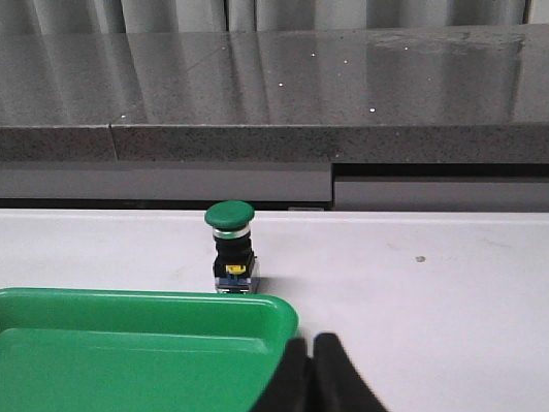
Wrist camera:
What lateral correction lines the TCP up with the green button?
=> left by 6.6 centimeters
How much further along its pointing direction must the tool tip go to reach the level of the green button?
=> roughly 26.8 centimeters
